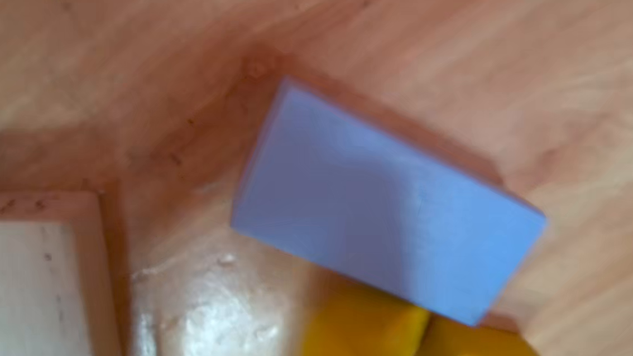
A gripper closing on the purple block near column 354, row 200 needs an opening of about 28 mm.
